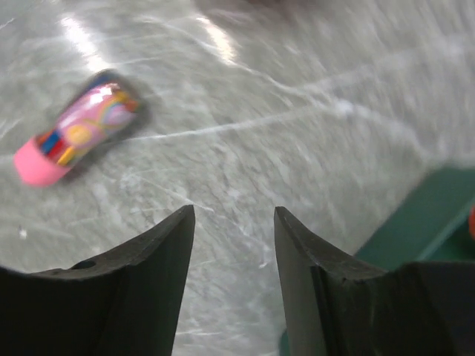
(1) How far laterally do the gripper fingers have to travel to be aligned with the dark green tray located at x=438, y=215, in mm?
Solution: right by 171
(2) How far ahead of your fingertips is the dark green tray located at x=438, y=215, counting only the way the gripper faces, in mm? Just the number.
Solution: 52
